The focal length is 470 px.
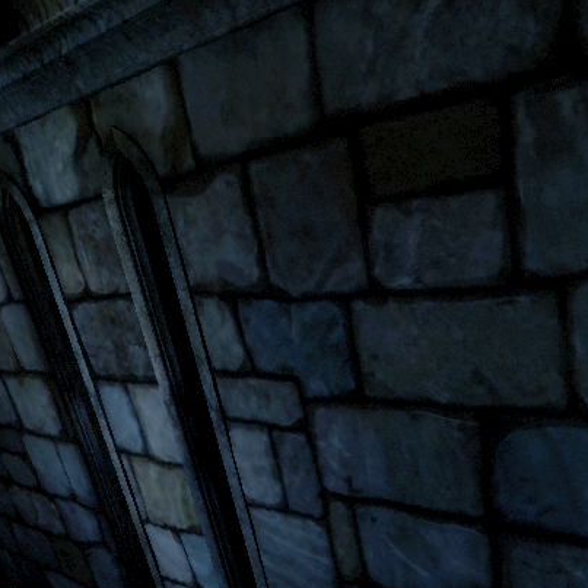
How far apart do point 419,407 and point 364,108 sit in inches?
38.7

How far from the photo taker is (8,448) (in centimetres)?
375

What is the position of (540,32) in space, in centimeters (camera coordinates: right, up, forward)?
(60, 62, 113)

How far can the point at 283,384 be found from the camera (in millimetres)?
1921

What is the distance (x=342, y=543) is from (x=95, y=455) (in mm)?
1801

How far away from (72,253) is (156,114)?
3.09ft

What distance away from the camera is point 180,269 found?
6.82ft

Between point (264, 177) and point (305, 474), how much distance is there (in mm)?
1231

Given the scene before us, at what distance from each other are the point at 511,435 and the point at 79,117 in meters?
2.14

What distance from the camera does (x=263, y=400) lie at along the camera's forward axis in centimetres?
201

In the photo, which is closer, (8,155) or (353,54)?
(353,54)

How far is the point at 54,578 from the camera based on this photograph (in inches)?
159

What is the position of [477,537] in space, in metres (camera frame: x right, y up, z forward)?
(0.67, -0.89, 1.54)

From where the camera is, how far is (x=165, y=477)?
103 inches

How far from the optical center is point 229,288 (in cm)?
198

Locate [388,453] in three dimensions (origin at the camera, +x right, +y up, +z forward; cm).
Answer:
(36, -61, 169)

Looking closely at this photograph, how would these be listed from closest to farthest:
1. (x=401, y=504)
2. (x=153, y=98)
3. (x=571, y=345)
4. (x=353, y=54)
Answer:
(x=571, y=345) → (x=353, y=54) → (x=401, y=504) → (x=153, y=98)

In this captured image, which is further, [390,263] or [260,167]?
[260,167]

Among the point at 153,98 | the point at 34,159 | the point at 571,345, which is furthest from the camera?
the point at 34,159

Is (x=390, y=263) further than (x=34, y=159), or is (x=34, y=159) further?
(x=34, y=159)

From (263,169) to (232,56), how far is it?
36cm

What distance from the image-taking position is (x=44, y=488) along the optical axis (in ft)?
11.7

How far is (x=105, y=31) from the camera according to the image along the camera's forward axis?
188cm
